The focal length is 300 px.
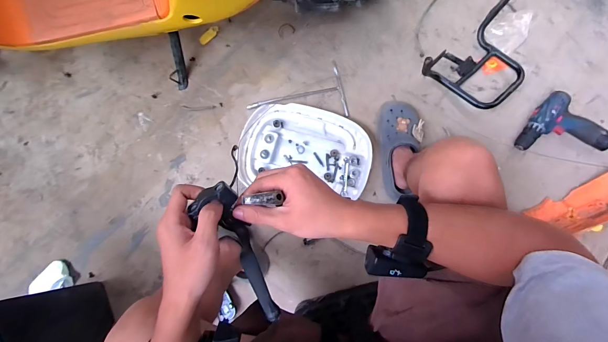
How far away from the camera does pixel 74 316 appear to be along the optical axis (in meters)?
0.654

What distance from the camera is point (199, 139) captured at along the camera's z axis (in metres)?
0.865

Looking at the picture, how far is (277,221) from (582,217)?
0.832m

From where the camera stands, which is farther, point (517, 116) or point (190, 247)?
point (517, 116)

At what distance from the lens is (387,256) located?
35.6 centimetres

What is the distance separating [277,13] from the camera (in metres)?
0.912

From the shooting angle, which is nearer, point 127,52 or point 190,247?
point 190,247

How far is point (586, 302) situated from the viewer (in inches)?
9.21

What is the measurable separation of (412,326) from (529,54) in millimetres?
847

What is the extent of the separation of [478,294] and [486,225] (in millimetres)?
117

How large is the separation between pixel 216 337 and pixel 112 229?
25.48 inches

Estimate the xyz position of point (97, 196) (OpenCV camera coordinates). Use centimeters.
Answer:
(-56.1, 6.9, 80.8)

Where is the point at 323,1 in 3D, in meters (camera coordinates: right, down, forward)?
(0.045, -0.399, 0.698)

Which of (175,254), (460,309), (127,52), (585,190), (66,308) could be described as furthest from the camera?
(127,52)

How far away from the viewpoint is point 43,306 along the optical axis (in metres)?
0.596

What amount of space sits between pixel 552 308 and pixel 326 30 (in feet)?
2.779

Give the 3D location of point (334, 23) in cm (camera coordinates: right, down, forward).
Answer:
(9.0, -44.2, 88.9)

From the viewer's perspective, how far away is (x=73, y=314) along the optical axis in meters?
0.653

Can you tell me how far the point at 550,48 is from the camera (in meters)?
0.833

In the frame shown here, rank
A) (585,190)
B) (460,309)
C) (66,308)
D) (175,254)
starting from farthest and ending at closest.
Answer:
(585,190) → (66,308) → (460,309) → (175,254)

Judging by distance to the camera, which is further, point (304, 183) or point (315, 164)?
point (315, 164)

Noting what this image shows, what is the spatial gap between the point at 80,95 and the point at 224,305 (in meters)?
0.727

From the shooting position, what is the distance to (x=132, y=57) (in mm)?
927
